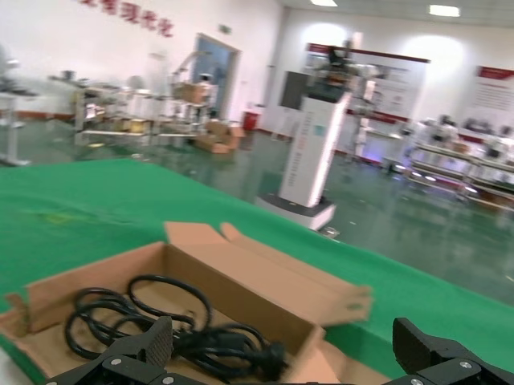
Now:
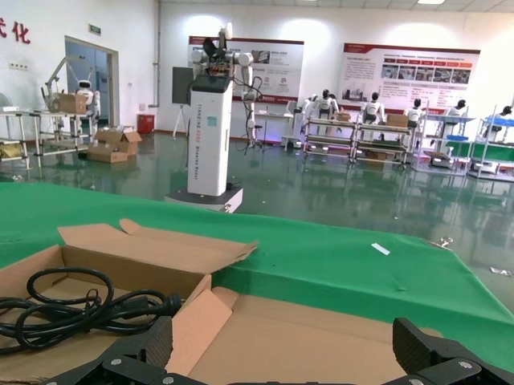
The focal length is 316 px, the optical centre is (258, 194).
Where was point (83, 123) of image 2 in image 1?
[197, 112]
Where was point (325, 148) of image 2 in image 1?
[431, 179]
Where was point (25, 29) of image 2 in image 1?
[168, 24]
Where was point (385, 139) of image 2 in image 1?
[509, 181]
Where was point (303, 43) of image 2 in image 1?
[430, 62]
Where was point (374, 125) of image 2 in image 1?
[498, 163]
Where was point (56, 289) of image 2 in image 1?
[153, 289]
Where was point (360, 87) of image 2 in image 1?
[488, 117]
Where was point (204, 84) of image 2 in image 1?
[318, 92]
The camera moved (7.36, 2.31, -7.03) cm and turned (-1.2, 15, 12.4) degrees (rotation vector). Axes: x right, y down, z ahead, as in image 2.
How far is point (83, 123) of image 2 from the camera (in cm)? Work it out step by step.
Same point in image 1: (197, 112)
Lens distortion: small
With the camera's turn undone = (197, 112) rotated by (1.2, -15, -12.4) degrees = (85, 123)
Disparity in x = 85 - 83 = 2 px, too small to triangulate
Depth by eye ≈ 526.1 cm
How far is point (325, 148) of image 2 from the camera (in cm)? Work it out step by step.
Same point in image 1: (431, 179)
Lens distortion: small
With the camera's turn undone = (431, 179) rotated by (1.2, -15, -12.4) degrees = (329, 149)
Disparity in x = 329 - 325 = 4 px, too small to triangulate
Depth by eye ≈ 612.3 cm
